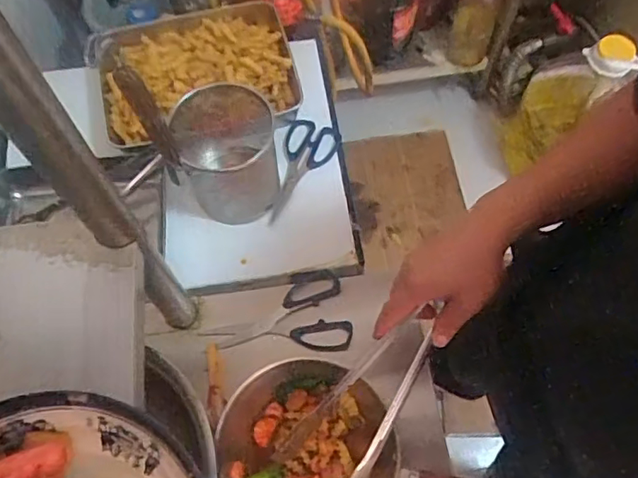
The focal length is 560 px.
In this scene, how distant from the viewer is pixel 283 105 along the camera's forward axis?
35.76 inches

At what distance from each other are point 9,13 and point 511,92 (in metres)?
1.279

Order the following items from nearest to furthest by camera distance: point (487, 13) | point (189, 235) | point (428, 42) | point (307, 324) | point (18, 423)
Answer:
1. point (18, 423)
2. point (307, 324)
3. point (189, 235)
4. point (487, 13)
5. point (428, 42)

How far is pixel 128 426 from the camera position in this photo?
13.75 inches

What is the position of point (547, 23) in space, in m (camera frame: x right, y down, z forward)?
(0.606, -0.572, 1.495)

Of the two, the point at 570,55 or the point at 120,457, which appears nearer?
the point at 120,457

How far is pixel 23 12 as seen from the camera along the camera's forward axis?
1.197 meters

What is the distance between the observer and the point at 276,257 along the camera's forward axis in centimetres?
81.3

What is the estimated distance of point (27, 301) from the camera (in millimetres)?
483

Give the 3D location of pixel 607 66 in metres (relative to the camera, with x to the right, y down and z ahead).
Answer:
(0.646, -0.385, 1.257)

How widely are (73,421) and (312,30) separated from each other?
0.976 meters

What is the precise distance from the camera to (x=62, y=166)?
1.202 feet

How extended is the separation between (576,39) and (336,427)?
49.59 inches

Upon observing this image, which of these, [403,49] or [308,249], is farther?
[403,49]

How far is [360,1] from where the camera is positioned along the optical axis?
1.564 meters

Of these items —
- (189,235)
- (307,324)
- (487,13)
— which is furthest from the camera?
(487,13)

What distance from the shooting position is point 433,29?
1.587 m

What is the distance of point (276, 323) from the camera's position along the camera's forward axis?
0.693 metres

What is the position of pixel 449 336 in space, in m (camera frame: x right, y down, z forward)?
(0.121, 0.091, 0.521)

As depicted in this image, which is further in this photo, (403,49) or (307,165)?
(403,49)

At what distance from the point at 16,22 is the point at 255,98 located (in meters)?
0.746

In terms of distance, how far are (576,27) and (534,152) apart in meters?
0.364

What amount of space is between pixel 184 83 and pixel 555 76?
1.045m
